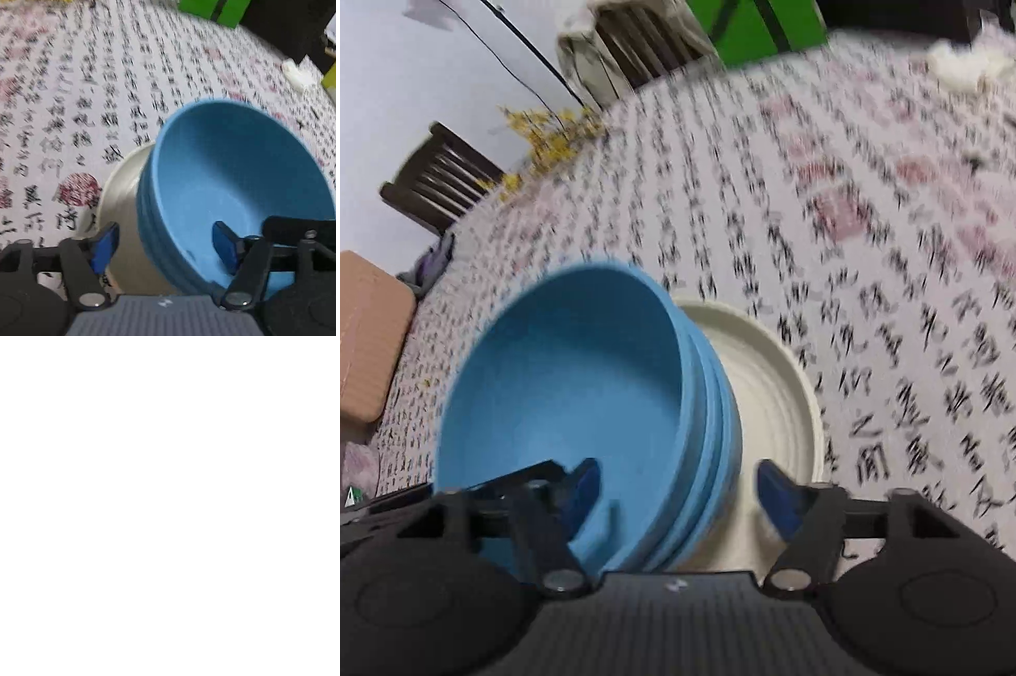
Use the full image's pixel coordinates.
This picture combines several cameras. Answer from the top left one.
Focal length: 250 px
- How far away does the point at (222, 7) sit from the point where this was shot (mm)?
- approx. 571 millimetres
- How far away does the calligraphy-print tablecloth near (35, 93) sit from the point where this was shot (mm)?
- approx. 301 millimetres
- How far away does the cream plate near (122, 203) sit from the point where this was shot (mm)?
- approx. 226 millimetres
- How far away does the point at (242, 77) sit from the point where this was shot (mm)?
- approx. 479 millimetres
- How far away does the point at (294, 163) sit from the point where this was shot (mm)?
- approx. 176 millimetres
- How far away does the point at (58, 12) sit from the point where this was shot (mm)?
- approx. 435 millimetres
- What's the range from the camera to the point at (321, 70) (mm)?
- approx. 1828 millimetres
